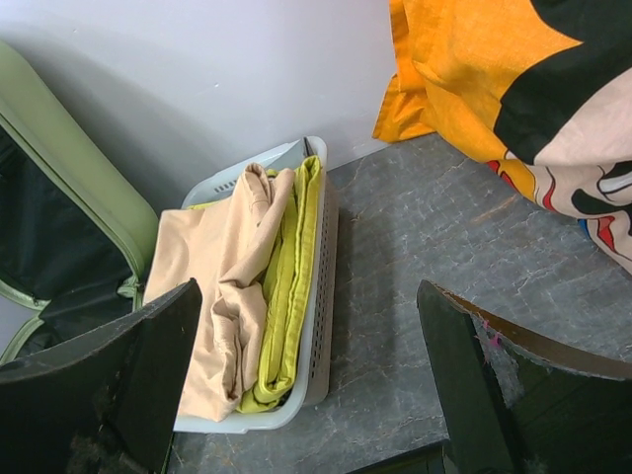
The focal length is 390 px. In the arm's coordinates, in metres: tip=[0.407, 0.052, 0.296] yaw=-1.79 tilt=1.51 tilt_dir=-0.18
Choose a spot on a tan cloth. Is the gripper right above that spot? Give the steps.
Tan cloth: pixel (218, 244)
Where the gripper would land: (483, 418)
Error right in the image ≈ -0.229 m
Error up in the image ≈ 0.202 m
Image right, in the arm's axes = (cos(yaw), sin(yaw)) = (cos(-1.79), sin(-1.79)) = (-0.217, -0.976)
Image up, in the arm's axes = (-sin(yaw), cos(yaw)) = (0.976, -0.217)
Move = error right × image right + error up × image up = -0.229 × (-0.217, -0.976) + 0.202 × (0.976, -0.217) = (0.247, 0.180) m
New position = tip + move = (0.407, 0.052) + (0.247, 0.180) = (0.654, 0.232) m
Length of the move = √(0.247² + 0.180²) = 0.306 m
Lined up (within 0.02 m)? 0.306 ≥ 0.02, so no
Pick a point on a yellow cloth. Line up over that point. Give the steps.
Yellow cloth: pixel (288, 274)
Where the gripper would land: (483, 418)
Error right in the image ≈ -0.126 m
Error up in the image ≈ 0.129 m
Image right, in the arm's axes = (cos(yaw), sin(yaw)) = (cos(-1.79), sin(-1.79)) = (-0.217, -0.976)
Image up, in the arm's axes = (-sin(yaw), cos(yaw)) = (0.976, -0.217)
Move = error right × image right + error up × image up = -0.126 × (-0.217, -0.976) + 0.129 × (0.976, -0.217) = (0.153, 0.095) m
New position = tip + move = (0.407, 0.052) + (0.153, 0.095) = (0.560, 0.147) m
Length of the move = √(0.153² + 0.095²) = 0.180 m
Lined up before moving (within 0.02 m)? 0.180 ≥ 0.02, so no
